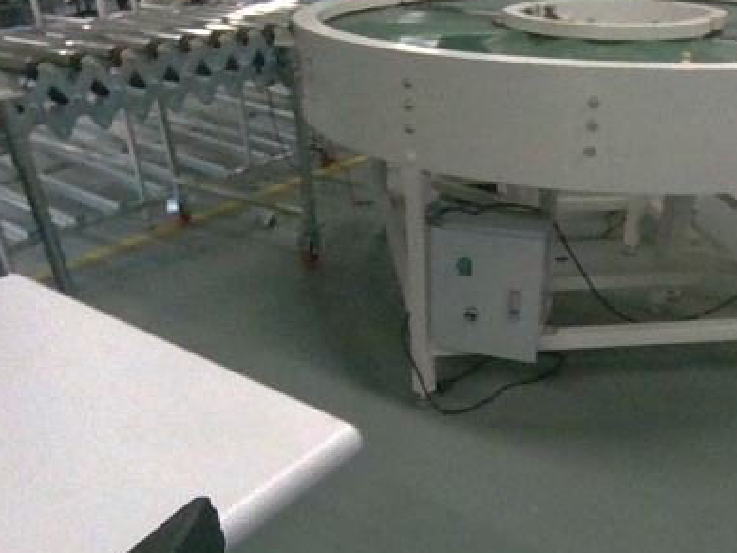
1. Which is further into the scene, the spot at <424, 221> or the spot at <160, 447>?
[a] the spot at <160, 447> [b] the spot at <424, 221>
[b]
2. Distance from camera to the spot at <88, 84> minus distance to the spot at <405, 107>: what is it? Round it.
1 ft.
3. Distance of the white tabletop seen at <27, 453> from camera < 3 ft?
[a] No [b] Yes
[b]
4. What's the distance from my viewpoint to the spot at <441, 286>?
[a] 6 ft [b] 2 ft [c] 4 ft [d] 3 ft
[a]
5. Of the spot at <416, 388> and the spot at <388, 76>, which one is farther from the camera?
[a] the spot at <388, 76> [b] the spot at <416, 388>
[b]
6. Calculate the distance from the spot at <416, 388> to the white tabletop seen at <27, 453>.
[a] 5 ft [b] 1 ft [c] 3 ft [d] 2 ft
[a]
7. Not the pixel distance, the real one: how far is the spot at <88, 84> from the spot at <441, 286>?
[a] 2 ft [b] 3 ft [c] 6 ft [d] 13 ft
[b]
